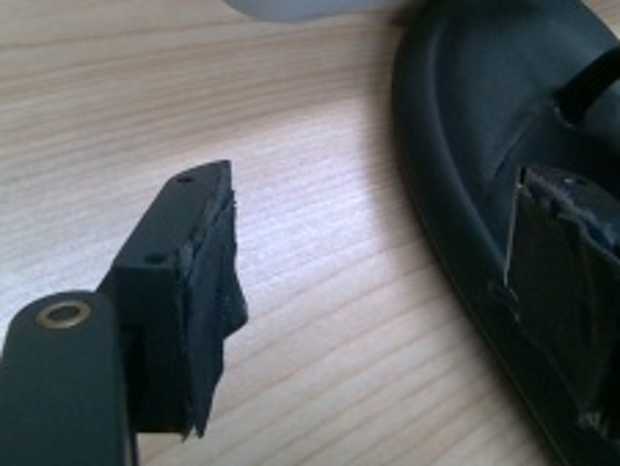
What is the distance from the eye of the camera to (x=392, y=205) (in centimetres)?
18.2

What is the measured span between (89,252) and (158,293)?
0.271 ft

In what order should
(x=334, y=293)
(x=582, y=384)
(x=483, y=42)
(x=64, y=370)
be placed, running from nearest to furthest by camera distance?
(x=64, y=370), (x=582, y=384), (x=334, y=293), (x=483, y=42)

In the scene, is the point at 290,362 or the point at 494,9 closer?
the point at 290,362

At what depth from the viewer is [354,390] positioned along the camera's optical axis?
15.8 cm

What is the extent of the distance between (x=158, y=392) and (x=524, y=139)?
15.1cm

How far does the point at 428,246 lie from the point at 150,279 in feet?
0.397

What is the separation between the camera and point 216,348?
9.0 cm

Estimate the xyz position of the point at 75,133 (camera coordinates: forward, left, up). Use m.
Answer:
(0.157, 0.062, 0.026)

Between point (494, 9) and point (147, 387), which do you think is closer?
point (147, 387)

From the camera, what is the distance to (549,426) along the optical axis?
0.518ft

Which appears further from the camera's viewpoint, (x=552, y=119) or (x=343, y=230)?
(x=552, y=119)

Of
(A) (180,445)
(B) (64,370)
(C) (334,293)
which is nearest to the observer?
(B) (64,370)

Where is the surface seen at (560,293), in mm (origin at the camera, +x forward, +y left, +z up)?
(91, -38, -9)

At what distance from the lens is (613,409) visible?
0.267ft

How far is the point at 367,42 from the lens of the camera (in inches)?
7.93

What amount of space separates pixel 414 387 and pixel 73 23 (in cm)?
14.0

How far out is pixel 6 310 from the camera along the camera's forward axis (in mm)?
138

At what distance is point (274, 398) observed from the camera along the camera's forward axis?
5.93 inches

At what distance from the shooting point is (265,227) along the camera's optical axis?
0.166 m

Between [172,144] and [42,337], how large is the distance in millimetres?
106

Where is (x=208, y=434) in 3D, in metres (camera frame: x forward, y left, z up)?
(0.143, 0.024, -0.047)

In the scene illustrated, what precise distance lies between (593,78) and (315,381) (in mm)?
129
